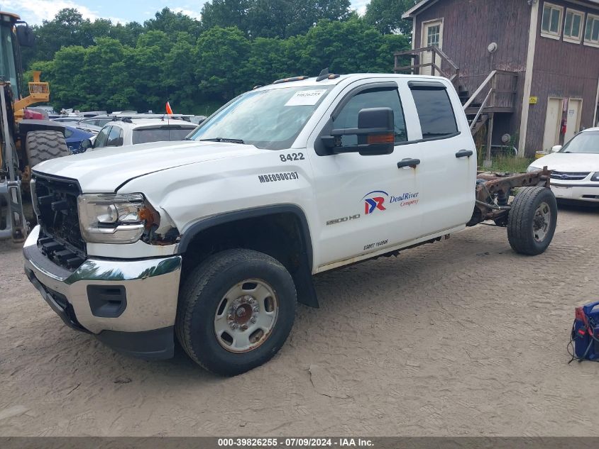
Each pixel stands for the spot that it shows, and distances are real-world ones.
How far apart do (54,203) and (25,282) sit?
8.47ft

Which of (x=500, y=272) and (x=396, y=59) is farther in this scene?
(x=396, y=59)

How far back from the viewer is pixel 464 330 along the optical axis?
165 inches

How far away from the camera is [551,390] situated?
3.30 meters

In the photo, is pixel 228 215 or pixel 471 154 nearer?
pixel 228 215

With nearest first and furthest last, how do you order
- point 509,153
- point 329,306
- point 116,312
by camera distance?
point 116,312
point 329,306
point 509,153

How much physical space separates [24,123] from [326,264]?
7250 mm

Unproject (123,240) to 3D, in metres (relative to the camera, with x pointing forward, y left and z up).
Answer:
(3.01, 1.03, -0.10)

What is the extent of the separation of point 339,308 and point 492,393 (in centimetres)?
170

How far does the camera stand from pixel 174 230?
304cm

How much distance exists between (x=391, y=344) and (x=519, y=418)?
3.76ft

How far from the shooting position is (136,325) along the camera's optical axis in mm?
3023

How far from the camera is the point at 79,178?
10.4ft

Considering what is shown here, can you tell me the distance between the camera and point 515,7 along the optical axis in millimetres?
16708

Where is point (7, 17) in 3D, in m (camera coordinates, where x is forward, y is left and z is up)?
(8.25, 4.70, 3.34)

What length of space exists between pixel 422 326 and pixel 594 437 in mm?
1608

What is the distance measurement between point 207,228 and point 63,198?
1090 mm

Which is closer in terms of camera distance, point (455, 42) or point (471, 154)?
point (471, 154)

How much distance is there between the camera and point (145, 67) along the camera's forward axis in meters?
48.0

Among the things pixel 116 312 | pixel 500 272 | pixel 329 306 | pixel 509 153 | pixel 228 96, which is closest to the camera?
pixel 116 312

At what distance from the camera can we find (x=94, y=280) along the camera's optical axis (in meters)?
2.96

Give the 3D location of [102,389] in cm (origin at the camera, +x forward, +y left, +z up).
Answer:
(339, 130, -109)

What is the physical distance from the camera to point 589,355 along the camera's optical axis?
12.0 feet
